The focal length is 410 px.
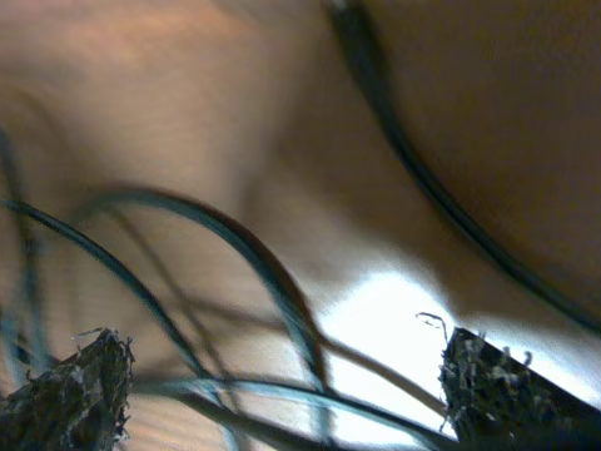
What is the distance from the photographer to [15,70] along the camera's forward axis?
159 millimetres

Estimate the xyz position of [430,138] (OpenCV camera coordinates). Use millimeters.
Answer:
(33, -22, 105)

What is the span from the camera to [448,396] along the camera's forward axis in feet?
0.307

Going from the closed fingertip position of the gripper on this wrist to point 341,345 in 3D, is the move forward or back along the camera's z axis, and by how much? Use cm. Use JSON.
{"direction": "forward", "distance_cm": 3.1}

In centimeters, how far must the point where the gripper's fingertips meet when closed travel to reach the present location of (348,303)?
3.6

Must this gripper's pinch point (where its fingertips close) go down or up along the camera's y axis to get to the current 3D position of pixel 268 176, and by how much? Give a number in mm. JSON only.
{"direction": "up", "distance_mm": 50}

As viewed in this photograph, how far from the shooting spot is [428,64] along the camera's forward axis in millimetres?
101

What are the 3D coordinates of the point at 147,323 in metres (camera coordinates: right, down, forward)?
(-0.061, 0.039, 0.157)

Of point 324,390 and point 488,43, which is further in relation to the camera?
point 324,390

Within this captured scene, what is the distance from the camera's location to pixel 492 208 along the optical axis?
102mm

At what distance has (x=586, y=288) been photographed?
0.098 metres

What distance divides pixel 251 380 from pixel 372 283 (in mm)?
58

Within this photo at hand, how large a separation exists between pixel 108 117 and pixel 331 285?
3.96 inches

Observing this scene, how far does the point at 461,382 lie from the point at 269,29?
102mm

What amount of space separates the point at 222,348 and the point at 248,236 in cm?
4.4

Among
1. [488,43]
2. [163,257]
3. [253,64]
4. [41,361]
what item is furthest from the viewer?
[41,361]

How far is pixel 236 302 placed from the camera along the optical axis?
0.138 meters

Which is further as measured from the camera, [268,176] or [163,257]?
[163,257]

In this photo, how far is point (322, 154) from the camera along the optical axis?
11.6 centimetres

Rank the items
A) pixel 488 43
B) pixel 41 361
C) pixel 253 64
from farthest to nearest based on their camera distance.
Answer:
pixel 41 361 > pixel 253 64 > pixel 488 43

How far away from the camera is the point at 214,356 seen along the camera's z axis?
0.146 meters

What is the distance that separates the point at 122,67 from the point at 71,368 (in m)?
0.107

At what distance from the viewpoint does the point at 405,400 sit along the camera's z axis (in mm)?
121

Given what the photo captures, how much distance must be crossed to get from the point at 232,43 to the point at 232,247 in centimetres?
6.3

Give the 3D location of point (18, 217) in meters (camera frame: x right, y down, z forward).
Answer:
(-0.129, -0.004, 0.177)

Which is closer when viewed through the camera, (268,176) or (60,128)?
(268,176)

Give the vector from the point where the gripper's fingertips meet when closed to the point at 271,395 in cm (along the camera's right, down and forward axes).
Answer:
(-0.4, 2.4, 4.5)
